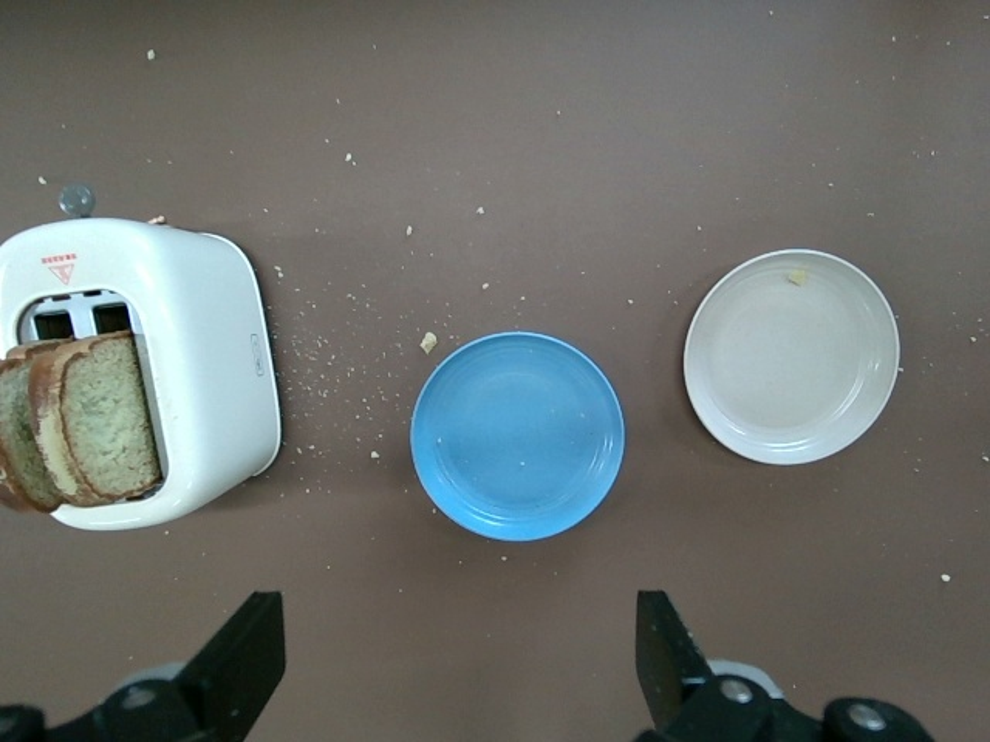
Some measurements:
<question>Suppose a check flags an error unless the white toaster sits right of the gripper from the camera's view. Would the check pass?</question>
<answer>no</answer>
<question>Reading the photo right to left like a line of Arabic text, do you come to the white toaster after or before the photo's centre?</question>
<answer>after</answer>
